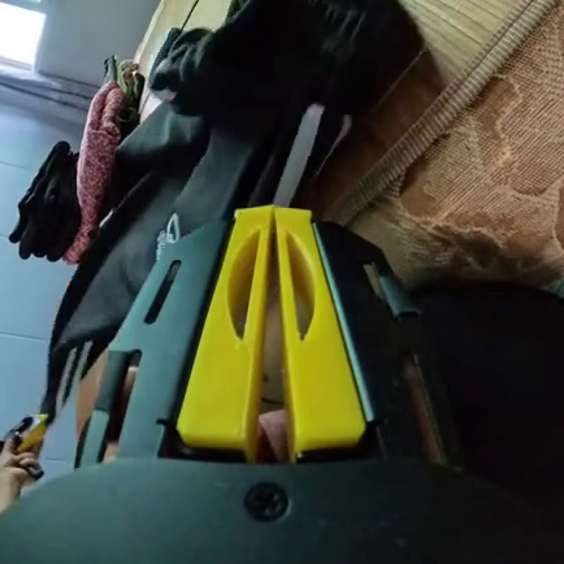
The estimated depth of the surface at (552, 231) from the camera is 0.2 m.
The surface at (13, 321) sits 2.0 m from the camera.
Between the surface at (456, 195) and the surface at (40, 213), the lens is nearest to the surface at (456, 195).
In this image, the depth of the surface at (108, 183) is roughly 1.3 m.
